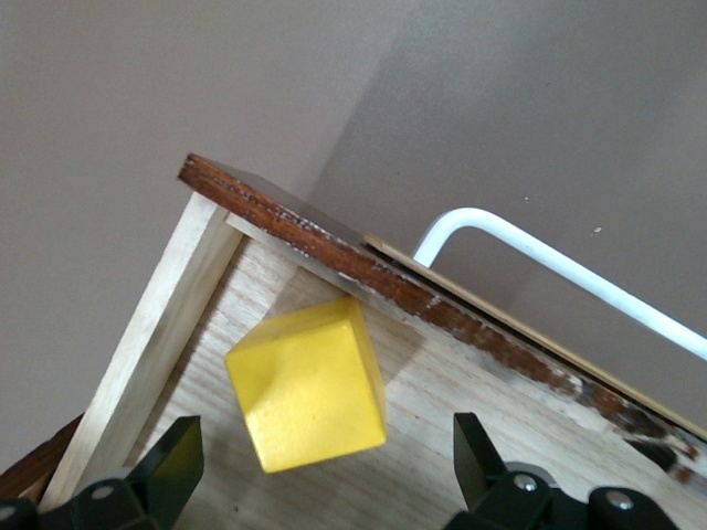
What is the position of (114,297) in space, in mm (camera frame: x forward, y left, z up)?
(332, 189, -24)

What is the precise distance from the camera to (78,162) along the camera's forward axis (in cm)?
31.4

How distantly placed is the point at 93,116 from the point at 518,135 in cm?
30.1

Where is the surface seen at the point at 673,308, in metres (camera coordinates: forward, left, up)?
(0.298, -0.223, -0.030)

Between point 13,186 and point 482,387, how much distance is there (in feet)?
1.185

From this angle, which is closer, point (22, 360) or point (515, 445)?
point (515, 445)

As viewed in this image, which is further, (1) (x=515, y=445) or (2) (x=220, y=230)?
(1) (x=515, y=445)

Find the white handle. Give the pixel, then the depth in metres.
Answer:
(562, 268), 0.162 metres

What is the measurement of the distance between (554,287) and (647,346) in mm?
81

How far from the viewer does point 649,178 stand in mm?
284

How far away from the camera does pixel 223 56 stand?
11.49 inches

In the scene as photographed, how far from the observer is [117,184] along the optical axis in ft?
1.032

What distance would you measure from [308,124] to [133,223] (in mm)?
152

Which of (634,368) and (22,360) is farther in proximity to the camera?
(22,360)

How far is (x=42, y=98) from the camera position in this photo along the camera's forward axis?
0.307 metres

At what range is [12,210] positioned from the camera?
325 millimetres

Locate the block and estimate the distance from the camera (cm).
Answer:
(310, 384), 15.0 cm

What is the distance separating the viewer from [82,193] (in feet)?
1.044

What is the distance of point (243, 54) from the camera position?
0.290 m
